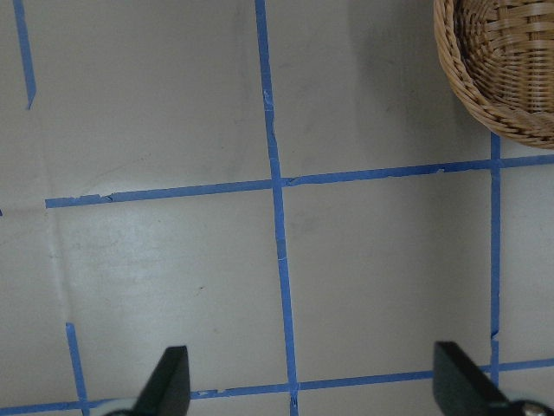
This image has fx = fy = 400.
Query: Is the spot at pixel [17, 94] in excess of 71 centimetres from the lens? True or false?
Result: False
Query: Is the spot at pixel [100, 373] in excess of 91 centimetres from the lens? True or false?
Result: False
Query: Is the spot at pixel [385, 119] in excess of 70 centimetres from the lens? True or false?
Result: False
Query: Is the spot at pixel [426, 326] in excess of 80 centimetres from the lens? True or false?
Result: False
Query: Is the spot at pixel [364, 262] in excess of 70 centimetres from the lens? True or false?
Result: False
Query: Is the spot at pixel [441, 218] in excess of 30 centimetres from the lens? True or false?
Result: True
